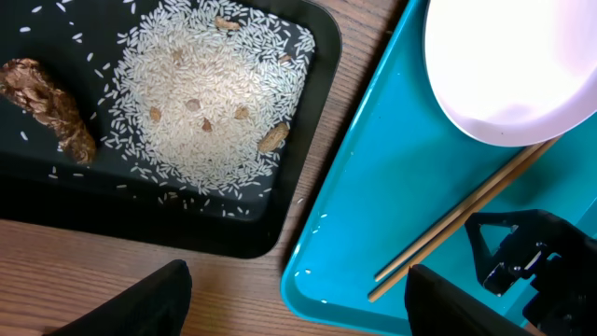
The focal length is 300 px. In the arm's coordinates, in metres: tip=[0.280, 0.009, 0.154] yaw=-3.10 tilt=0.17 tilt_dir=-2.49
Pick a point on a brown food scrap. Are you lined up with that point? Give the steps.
Brown food scrap: pixel (30, 89)
Spot straight below the gripper: (270, 142)
Error right in the picture ≈ -0.150 m
Error up in the picture ≈ 0.044 m
Picture right, in the arm's axes = (cos(yaw), sin(yaw)) = (cos(-3.10), sin(-3.10)) = (-0.999, -0.042)
Picture up, in the arm's axes = (-sin(yaw), cos(yaw)) = (0.042, -0.999)
Move = error right × picture right + error up × picture up = -0.150 × (-0.999, -0.042) + 0.044 × (0.042, -0.999) = (0.152, -0.038) m
Target = tip + move = (0.280, 0.009) + (0.152, -0.038) = (0.432, -0.029) m
Length of the move = √(0.152² + (-0.038)²) = 0.157 m
Lined up (within 0.02 m)? 0.157 ≥ 0.02, so no
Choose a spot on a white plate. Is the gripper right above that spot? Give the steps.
White plate: pixel (510, 48)
Spot straight below the gripper: (270, 142)
Error right in the picture ≈ 0.191 m
Error up in the picture ≈ 0.073 m
Picture right, in the arm's axes = (cos(yaw), sin(yaw)) = (cos(-3.10), sin(-3.10)) = (-0.999, -0.042)
Picture up, in the arm's axes = (-sin(yaw), cos(yaw)) = (0.042, -0.999)
Move = error right × picture right + error up × picture up = 0.191 × (-0.999, -0.042) + 0.073 × (0.042, -0.999) = (-0.188, -0.081) m
Target = tip + move = (0.280, 0.009) + (-0.188, -0.081) = (0.092, -0.072) m
Length of the move = √((-0.188)² + (-0.081)²) = 0.205 m
Lined up (within 0.02 m)? 0.205 ≥ 0.02, so no
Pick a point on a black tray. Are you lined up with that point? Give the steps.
Black tray: pixel (65, 203)
Spot straight below the gripper: (270, 142)
Error right in the picture ≈ -0.159 m
Error up in the picture ≈ -0.042 m
Picture right, in the arm's axes = (cos(yaw), sin(yaw)) = (cos(-3.10), sin(-3.10)) = (-0.999, -0.042)
Picture up, in the arm's axes = (-sin(yaw), cos(yaw)) = (0.042, -0.999)
Move = error right × picture right + error up × picture up = -0.159 × (-0.999, -0.042) + (-0.042) × (0.042, -0.999) = (0.157, 0.049) m
Target = tip + move = (0.280, 0.009) + (0.157, 0.049) = (0.437, 0.058) m
Length of the move = √(0.157² + 0.049²) = 0.164 m
Lined up (within 0.02 m)? 0.164 ≥ 0.02, so no
